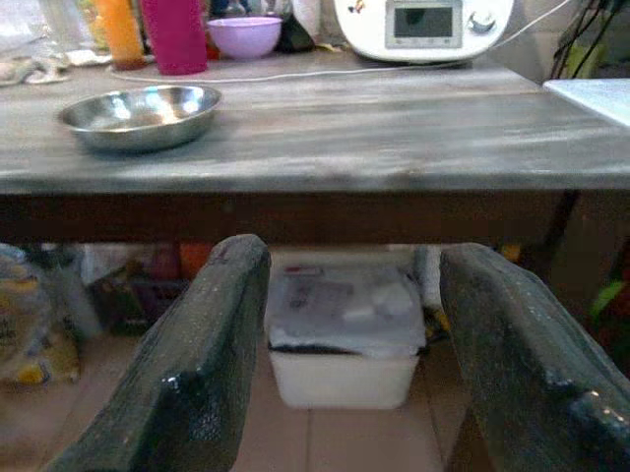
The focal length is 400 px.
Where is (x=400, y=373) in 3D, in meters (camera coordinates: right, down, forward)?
(0.169, 0.292, 0.805)

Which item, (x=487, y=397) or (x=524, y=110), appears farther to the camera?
(x=524, y=110)

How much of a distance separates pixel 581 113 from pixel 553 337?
46.9 centimetres

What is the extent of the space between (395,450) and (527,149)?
28.37 inches

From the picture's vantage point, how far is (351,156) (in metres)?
0.346

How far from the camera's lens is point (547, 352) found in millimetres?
60

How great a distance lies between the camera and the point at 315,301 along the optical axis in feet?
2.734

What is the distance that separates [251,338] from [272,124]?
37.0 cm

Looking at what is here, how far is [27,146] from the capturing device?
38.9 cm

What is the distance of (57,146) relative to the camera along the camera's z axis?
386 mm

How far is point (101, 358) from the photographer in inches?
41.29

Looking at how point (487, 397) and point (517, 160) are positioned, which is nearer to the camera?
point (487, 397)

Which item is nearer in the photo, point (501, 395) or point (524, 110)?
point (501, 395)

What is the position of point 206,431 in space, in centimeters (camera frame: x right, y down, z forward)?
(-1.7, 3.1, 6.2)

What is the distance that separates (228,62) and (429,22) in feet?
1.184

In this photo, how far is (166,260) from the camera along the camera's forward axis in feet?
3.261

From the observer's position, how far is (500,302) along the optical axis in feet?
0.234

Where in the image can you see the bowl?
(140, 114)
